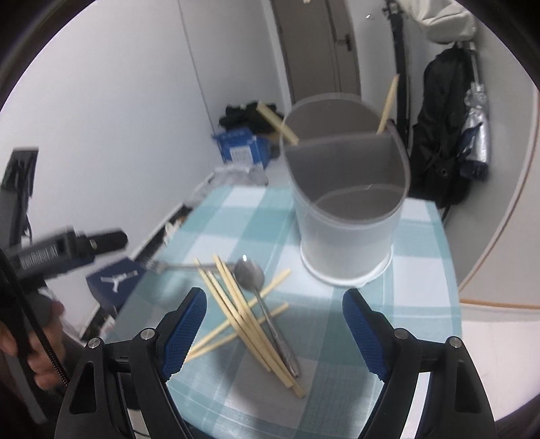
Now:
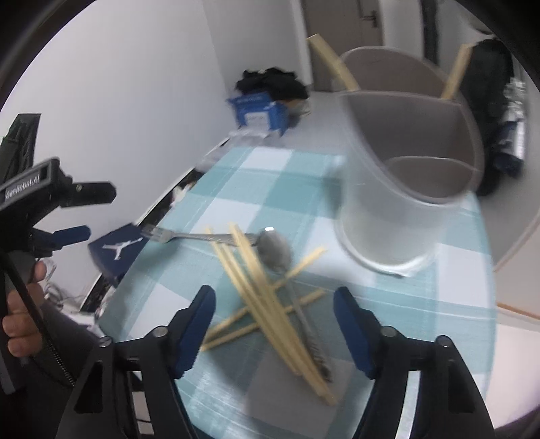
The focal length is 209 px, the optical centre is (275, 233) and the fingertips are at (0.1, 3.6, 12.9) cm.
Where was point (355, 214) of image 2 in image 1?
[307, 241]
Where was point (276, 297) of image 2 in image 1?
[251, 312]
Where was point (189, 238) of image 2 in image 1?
[180, 269]
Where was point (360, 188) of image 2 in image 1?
[304, 221]
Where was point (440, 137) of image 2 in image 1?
[376, 166]
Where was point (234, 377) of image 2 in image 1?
[220, 377]
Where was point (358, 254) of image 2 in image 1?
[317, 272]
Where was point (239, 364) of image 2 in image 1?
[224, 366]
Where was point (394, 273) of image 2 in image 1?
[349, 285]
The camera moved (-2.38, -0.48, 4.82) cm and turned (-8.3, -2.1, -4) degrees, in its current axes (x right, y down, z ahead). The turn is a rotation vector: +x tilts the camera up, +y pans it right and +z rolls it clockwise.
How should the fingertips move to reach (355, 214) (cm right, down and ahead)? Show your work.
Same point in image 1: (307, 241)
Lens distortion: too large to triangulate
Depth by eye ≈ 15.5 cm
Right of the camera ≈ 6.3 cm
Down from the camera ≈ -1.5 cm
Offset = (right, down, depth) - fingertips = (6.3, -1.5, 15.5) - (0.1, 3.6, 12.9) = (6.2, -5.1, 2.6) cm
Would the fingertips close on that exact spot? no
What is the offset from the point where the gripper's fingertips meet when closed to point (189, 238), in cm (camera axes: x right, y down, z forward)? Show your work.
Same point in image 1: (180, 269)
Lens distortion: small
Corrected for the turn = (180, 269) rotated by (8.3, 2.1, 4) degrees = (189, 232)
Shift in y = 232 - 238 = -6 px, too small to triangulate
Depth by eye ≈ 24.5 cm
Right of the camera ≈ -10.8 cm
Down from the camera ≈ 0.6 cm
Offset = (right, down, depth) - fingertips = (-10.8, 0.6, 24.5) - (0.1, 3.6, 12.9) = (-10.9, -3.0, 11.6) cm
Would the fingertips close on that exact spot? no
